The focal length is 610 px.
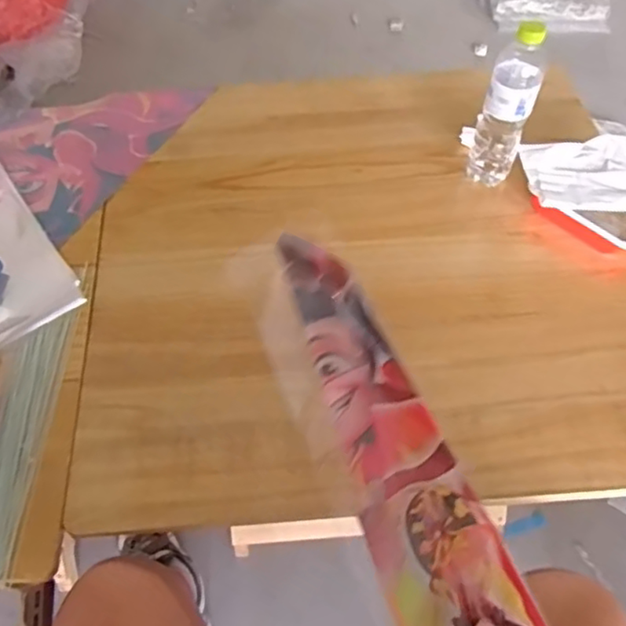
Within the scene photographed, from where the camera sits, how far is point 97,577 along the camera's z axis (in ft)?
1.891

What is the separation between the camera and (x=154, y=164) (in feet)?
3.066

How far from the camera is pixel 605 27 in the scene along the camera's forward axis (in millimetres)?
1959

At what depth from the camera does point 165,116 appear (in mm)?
1016

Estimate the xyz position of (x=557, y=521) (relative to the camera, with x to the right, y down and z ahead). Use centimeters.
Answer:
(45.6, 39.3, 114.9)

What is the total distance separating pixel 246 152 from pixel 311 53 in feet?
3.813

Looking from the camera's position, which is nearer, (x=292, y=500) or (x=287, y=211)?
(x=292, y=500)

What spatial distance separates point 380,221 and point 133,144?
41.5 centimetres

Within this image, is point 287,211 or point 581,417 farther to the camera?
point 287,211

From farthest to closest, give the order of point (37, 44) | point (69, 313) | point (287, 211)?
point (37, 44), point (287, 211), point (69, 313)

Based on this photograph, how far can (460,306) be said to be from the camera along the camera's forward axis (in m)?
0.783

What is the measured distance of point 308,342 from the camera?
0.632m

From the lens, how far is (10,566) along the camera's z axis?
0.587 metres

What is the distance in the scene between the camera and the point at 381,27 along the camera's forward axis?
202.8cm

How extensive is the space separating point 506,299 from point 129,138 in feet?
2.057

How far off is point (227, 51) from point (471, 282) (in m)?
1.450

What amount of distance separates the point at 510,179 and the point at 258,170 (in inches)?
14.84

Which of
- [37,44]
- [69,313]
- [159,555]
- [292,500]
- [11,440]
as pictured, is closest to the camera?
[292,500]

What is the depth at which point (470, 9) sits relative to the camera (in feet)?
6.661

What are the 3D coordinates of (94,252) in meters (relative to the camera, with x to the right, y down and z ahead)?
(-0.305, -0.084, 0.835)

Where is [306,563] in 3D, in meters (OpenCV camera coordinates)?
(-0.012, 0.435, 1.038)

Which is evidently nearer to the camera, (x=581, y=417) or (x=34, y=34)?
(x=581, y=417)

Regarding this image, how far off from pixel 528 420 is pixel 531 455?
1.56 inches
